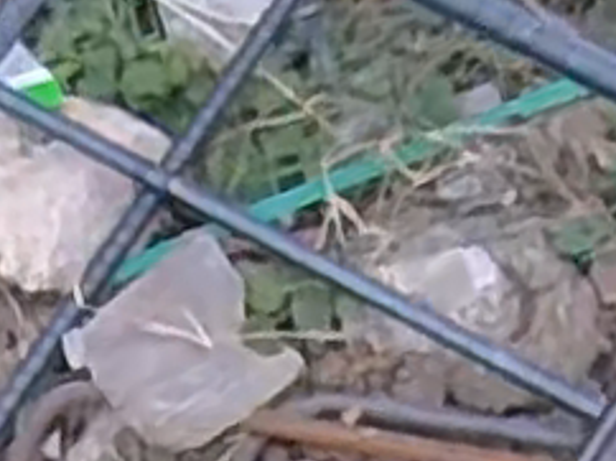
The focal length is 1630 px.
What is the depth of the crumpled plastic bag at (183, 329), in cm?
54.8
